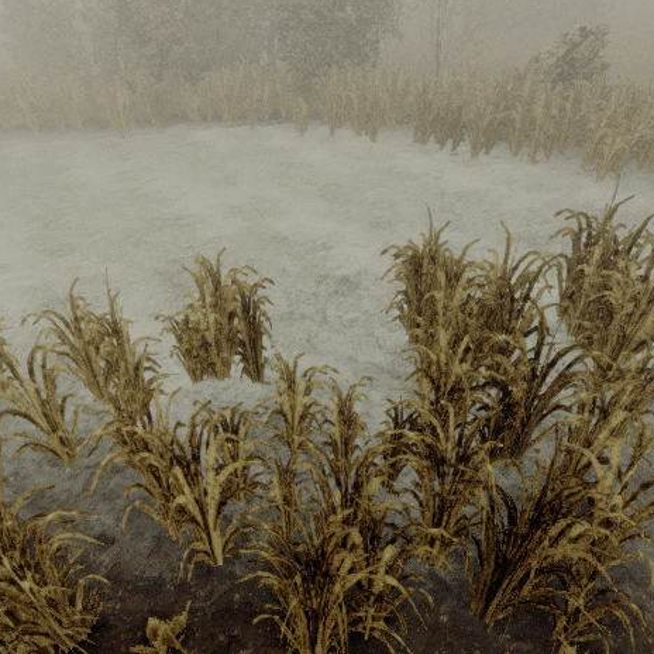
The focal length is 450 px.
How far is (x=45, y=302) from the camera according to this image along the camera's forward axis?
8057 mm

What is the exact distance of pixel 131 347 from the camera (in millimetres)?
4934

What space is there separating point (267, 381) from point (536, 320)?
174 inches

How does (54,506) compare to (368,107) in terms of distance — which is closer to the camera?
(54,506)

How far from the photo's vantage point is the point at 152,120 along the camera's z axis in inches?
727

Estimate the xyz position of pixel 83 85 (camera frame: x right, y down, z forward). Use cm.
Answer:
(-1051, -1032, 1903)

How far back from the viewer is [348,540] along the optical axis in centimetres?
364

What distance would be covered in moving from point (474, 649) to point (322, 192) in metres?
10.8

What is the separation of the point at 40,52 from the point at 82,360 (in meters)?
26.9

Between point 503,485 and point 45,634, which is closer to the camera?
point 45,634

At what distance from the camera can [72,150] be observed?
16387 millimetres

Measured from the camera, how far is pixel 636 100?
486 inches

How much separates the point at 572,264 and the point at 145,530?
6.77 meters

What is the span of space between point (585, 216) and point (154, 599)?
706 centimetres

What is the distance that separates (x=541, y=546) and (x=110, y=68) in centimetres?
2783

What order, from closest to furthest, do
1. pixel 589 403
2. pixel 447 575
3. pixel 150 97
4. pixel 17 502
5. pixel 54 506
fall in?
pixel 17 502 → pixel 589 403 → pixel 447 575 → pixel 54 506 → pixel 150 97

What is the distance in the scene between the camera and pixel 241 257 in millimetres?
9463

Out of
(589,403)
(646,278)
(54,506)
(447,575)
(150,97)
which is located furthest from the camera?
(150,97)

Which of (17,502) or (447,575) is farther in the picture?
(447,575)

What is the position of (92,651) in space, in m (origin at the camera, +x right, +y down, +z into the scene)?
(-1.96, 2.71, 3.41)

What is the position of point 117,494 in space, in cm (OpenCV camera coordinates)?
(-234, 187, 470)

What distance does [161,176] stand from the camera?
1385 centimetres

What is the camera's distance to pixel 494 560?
11.0ft
